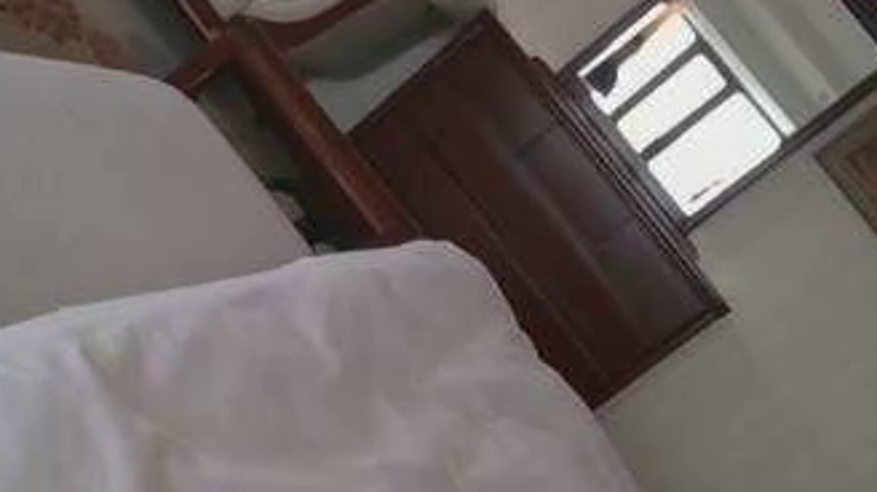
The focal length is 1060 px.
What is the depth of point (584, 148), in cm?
318.4
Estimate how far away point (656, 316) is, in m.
3.204
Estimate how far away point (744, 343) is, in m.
3.595
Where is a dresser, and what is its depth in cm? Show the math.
Pixel: (504, 167)
Opposite edges: (419, 73), (669, 351)
Size in pixels = sqrt((669 - 419)^2 + (351 - 73)^2) = 374 px
Actual size ≈ 115.3 cm
Depth = focal length * actual size / size in pixels = 1060 * 115.3 / 374 = 326.8 cm
